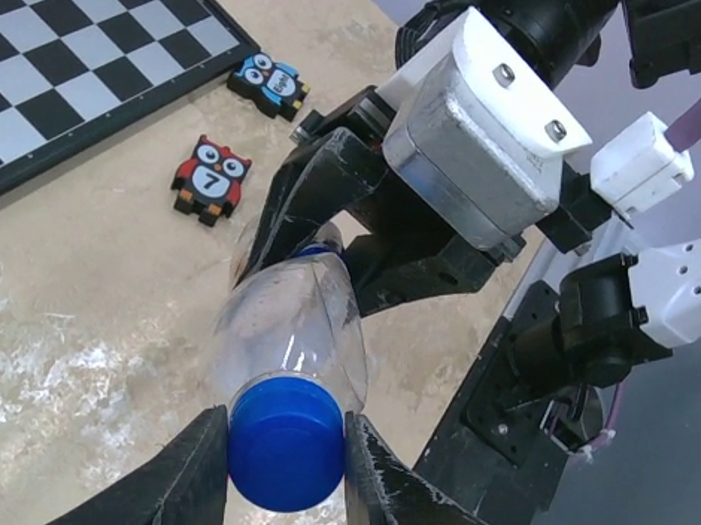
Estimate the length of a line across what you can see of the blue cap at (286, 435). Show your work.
Real size: about 3.2 cm
Edge pixels: (286, 378), (286, 510)
Size in the image = 510 - 378 = 132 px
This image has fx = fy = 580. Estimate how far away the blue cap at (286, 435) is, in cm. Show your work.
Distance from the camera = focal length * real size / size in the image = 580 * 3.2 / 132 = 14.1 cm
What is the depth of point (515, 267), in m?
0.617
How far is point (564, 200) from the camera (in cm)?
14.6
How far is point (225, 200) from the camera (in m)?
0.469
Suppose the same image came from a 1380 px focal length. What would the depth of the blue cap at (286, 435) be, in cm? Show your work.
Distance from the camera = focal length * real size / size in the image = 1380 * 3.2 / 132 = 33.5 cm
